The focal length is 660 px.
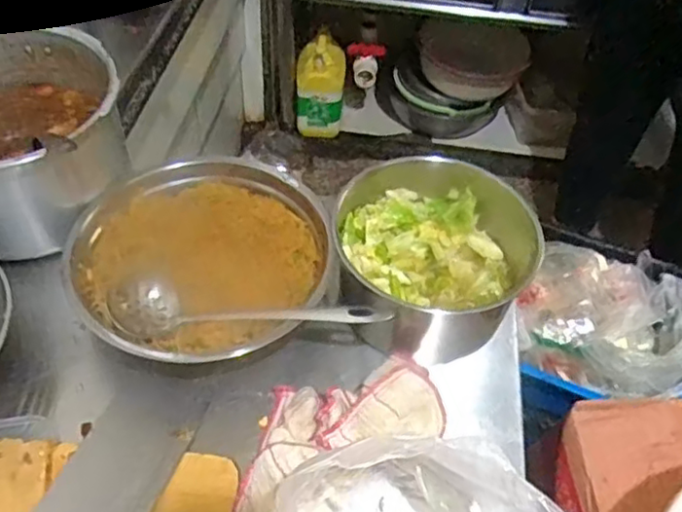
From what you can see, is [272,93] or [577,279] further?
[272,93]

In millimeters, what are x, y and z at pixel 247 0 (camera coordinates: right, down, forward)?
(-240, -655, 1685)

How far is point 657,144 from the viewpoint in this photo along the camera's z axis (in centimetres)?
174.8

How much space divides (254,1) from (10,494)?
1426 mm

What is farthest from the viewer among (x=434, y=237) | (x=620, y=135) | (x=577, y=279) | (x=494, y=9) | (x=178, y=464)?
(x=620, y=135)

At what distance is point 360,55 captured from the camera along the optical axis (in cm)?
181.4

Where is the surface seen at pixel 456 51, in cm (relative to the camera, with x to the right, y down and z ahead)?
(32.0, -56.7, 181.9)

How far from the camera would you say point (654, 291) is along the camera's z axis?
1091 millimetres

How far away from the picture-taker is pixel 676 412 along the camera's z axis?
0.721 m

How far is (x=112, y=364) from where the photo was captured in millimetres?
648

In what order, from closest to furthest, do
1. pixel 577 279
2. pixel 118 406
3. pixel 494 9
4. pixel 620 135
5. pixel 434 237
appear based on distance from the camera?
pixel 118 406, pixel 434 237, pixel 577 279, pixel 494 9, pixel 620 135

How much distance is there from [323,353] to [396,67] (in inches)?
52.95

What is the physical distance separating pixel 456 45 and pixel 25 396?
5.005 ft

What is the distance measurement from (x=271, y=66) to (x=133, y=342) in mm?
1320

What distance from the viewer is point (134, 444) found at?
1.893 ft

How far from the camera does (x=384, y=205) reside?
0.681 metres

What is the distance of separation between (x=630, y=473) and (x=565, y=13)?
3.853ft

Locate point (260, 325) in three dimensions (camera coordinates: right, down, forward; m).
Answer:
(-0.075, 0.064, 0.606)

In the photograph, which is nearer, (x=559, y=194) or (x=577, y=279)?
(x=577, y=279)

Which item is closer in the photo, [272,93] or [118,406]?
[118,406]

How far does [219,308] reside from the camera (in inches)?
24.88

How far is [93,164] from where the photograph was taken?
2.196 ft

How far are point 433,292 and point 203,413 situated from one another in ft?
0.815
